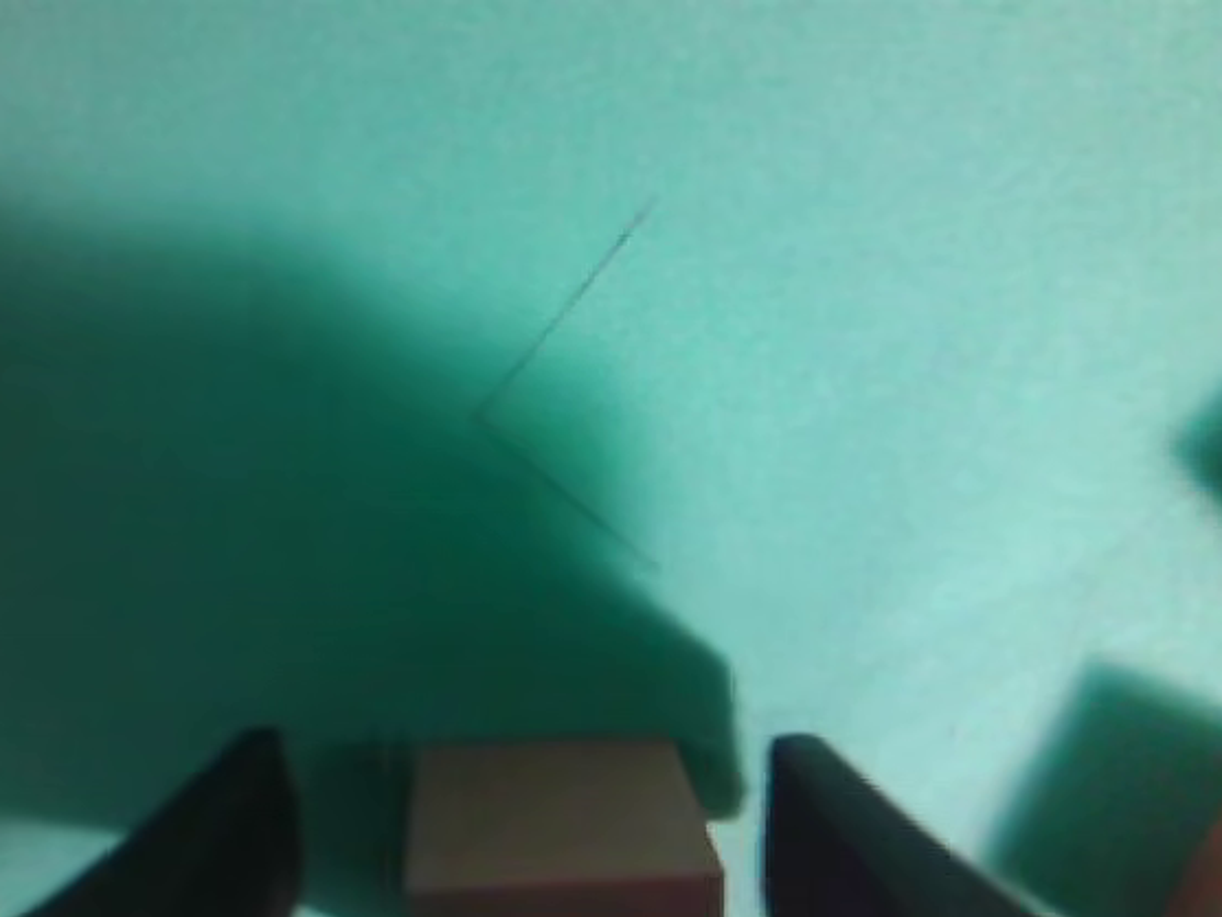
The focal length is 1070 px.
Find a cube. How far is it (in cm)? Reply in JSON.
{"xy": [564, 876], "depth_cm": 9.9}
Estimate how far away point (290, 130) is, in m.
0.115
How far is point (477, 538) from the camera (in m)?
0.124
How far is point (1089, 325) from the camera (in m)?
0.122
